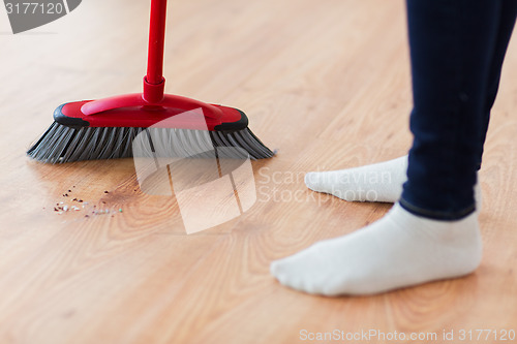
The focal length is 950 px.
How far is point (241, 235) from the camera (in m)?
1.160
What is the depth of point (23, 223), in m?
1.163
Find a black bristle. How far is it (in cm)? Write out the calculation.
Pixel: (124, 138)
Edge pixels: (27, 151), (269, 149)
Apparent size = √((269 - 27)² + (151 - 149)²) = 242 px
Physical size ≈ 33.2 cm
Depth = focal length × physical size / apparent size = 950 × 33.2 / 242 = 130.3 cm
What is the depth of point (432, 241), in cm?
106.4
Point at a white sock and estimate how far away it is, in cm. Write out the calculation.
Pixel: (385, 255)
Edge pixels: (273, 274), (480, 239)
Apparent size = √((480 - 273)² + (274 - 239)²) = 210 px
Physical size ≈ 23.5 cm
Depth = focal length × physical size / apparent size = 950 × 23.5 / 210 = 106.3 cm
